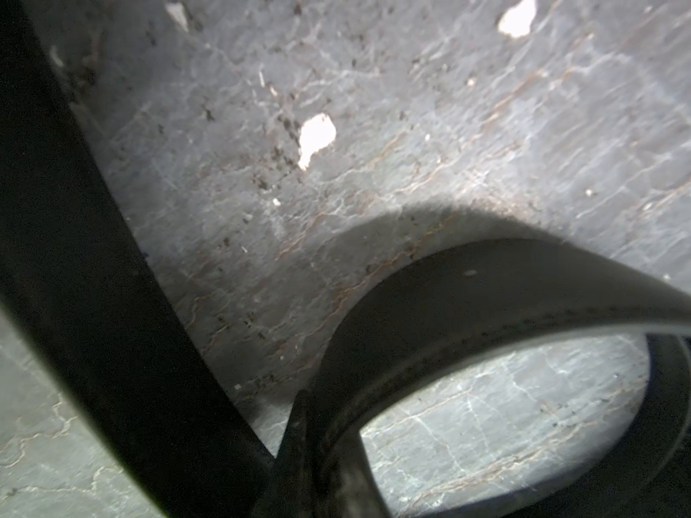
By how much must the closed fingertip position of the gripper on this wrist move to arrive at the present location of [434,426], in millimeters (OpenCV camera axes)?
(38, 7, 9)

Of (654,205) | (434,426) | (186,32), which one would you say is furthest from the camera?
(434,426)

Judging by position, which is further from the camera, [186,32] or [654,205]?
[654,205]

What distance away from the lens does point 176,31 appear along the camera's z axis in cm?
5.9

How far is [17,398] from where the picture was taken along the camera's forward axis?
0.09 metres

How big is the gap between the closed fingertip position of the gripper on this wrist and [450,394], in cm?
4.3

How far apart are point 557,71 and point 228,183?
0.265ft

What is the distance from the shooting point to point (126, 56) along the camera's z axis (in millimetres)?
60

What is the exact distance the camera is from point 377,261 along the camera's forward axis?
0.08 m

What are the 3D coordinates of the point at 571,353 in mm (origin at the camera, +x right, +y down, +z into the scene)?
(70, 28, 98)

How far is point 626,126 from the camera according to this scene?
7.5cm

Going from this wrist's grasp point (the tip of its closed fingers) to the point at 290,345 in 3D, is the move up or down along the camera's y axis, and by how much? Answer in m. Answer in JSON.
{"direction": "up", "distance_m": 0.023}

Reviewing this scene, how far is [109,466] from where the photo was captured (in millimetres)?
103

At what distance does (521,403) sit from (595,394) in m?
0.02

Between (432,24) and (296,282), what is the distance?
0.07 m

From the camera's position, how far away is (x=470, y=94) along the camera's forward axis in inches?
2.72

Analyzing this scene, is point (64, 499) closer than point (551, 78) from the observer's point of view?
No

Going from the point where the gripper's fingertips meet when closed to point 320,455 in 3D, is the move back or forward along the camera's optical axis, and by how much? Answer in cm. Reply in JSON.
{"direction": "back", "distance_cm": 2.7}

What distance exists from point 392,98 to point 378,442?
0.10 m

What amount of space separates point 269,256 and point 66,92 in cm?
5.9

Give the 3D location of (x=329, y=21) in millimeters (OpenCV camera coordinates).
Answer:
(-4, -48, 61)

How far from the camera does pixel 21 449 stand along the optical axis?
97mm

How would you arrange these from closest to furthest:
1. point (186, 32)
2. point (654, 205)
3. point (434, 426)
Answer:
point (186, 32)
point (654, 205)
point (434, 426)

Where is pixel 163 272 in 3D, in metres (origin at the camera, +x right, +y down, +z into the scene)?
(-0.051, 0.004, 0.077)

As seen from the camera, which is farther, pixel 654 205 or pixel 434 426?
pixel 434 426

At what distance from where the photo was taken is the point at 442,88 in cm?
6.8
